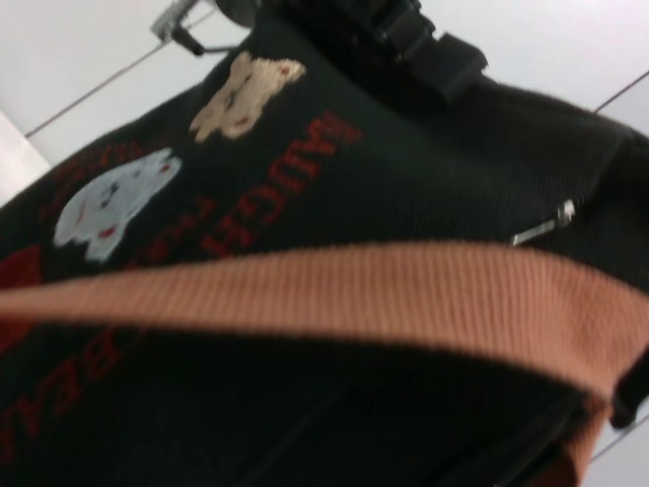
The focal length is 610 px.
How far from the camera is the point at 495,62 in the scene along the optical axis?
0.768 metres
